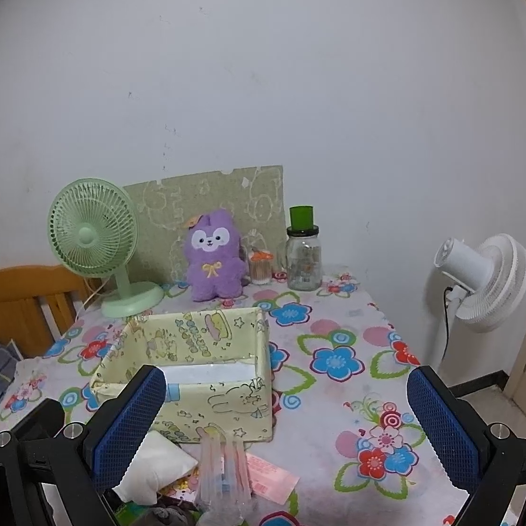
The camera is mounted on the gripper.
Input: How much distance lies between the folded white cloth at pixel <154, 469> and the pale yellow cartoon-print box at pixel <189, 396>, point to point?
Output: 0.082 m
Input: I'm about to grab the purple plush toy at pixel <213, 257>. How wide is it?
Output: 0.132 m
